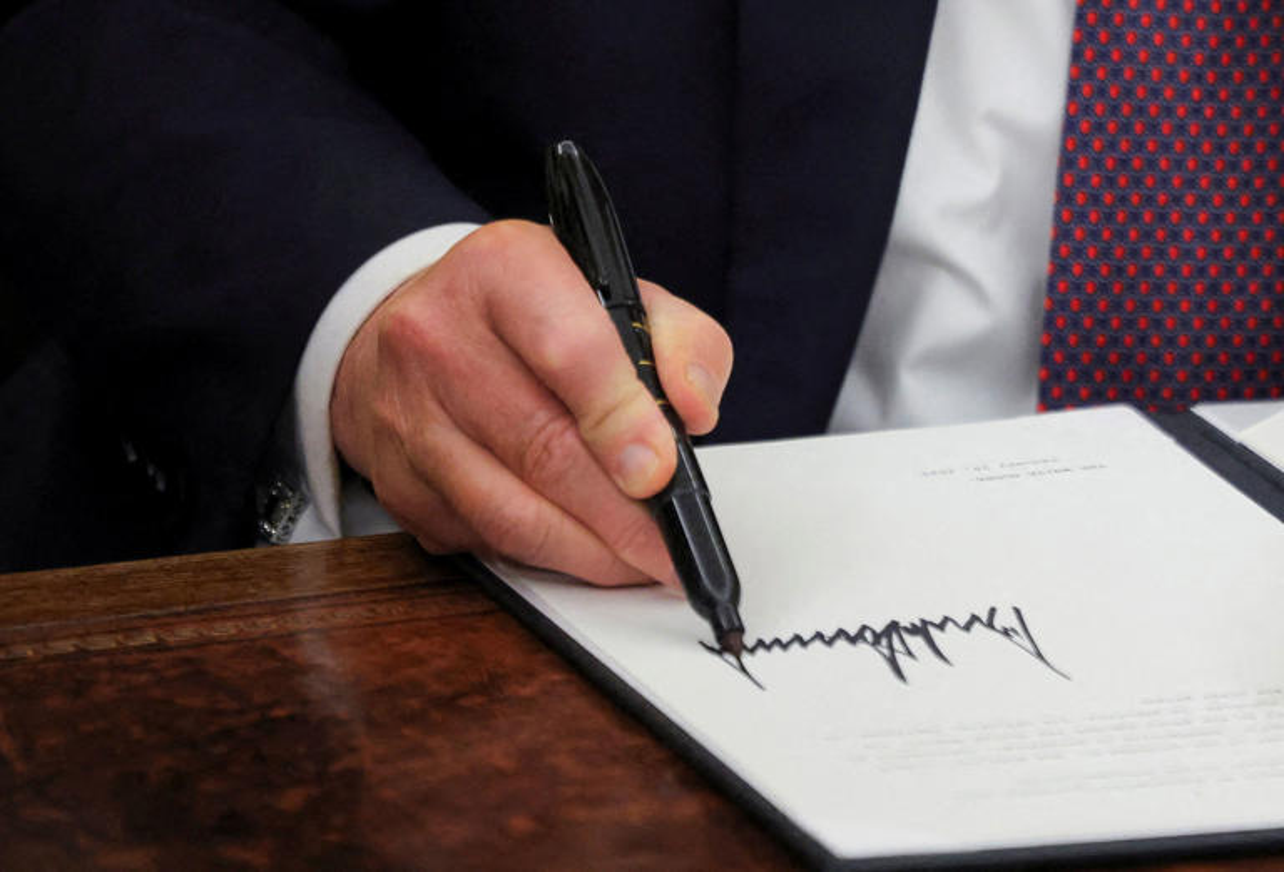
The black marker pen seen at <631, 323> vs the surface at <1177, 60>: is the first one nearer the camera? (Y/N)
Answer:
Y
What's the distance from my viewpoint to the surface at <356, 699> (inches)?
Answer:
I'd estimate 18.9in.
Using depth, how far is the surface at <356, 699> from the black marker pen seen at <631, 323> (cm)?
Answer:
I get 11.6cm.
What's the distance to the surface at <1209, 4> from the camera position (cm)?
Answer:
Roughly 70.6cm from the viewpoint.
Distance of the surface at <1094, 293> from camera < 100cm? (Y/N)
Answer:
Y
